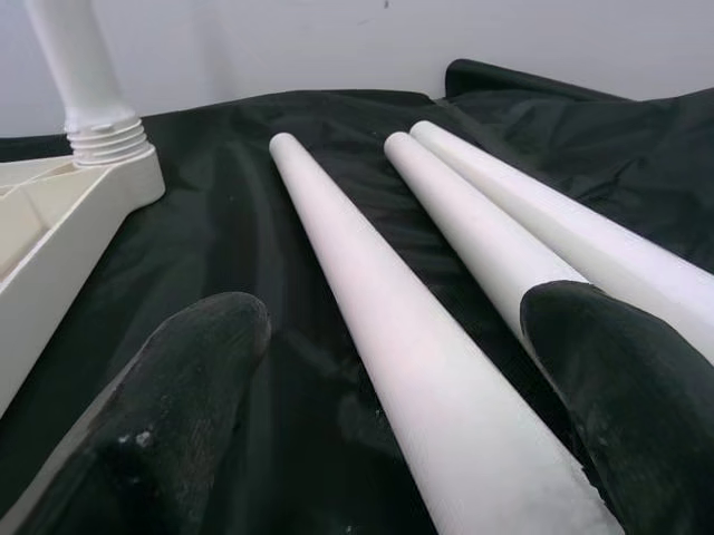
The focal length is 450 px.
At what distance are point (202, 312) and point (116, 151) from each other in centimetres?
30.0

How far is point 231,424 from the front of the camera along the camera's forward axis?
8.2 centimetres

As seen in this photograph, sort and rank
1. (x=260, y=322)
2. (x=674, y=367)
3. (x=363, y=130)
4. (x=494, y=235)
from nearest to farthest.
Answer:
(x=674, y=367) < (x=260, y=322) < (x=494, y=235) < (x=363, y=130)

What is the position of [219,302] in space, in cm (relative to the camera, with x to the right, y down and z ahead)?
(-2.6, 0.8, 8.6)

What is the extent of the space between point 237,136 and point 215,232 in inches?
7.85

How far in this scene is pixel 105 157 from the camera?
1.064ft

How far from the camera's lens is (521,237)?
0.206 metres

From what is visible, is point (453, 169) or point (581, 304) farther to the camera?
point (453, 169)

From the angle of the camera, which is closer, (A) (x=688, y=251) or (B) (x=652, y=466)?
(B) (x=652, y=466)

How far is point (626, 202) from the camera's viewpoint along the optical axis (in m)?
0.315

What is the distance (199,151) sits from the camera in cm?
44.2

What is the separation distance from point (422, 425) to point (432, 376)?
0.016 meters

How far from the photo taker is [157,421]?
6.0 centimetres

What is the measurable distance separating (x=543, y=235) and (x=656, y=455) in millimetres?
167

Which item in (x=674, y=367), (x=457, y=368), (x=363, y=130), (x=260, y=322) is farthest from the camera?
(x=363, y=130)

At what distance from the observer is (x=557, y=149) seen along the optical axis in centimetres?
40.7

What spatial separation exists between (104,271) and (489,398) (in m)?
0.246

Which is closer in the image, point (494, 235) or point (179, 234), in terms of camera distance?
point (494, 235)

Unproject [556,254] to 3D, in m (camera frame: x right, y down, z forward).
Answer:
(0.087, -0.002, 0.197)

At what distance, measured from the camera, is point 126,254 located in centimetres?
29.1

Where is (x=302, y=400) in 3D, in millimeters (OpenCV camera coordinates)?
(-21, 55, 175)

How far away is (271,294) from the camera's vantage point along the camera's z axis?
0.236m

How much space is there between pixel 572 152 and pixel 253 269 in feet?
1.000
